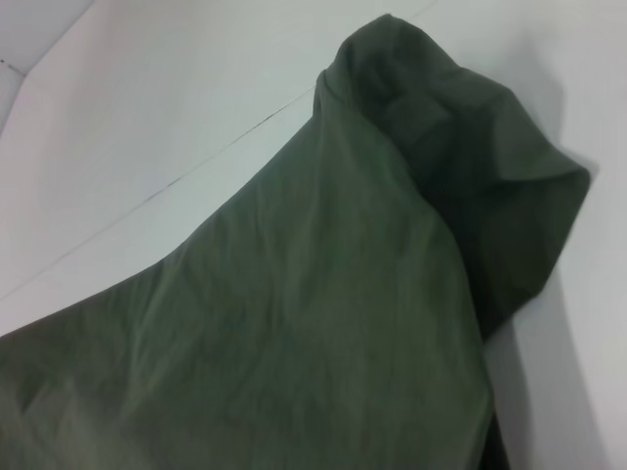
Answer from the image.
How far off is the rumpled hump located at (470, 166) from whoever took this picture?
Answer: The picture puts the rumpled hump located at (470, 166) at a depth of 26.9 centimetres.
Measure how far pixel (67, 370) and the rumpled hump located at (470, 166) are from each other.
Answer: The distance of pixel (67, 370) from the rumpled hump located at (470, 166) is about 36.1 centimetres.
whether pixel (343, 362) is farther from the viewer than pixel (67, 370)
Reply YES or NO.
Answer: NO
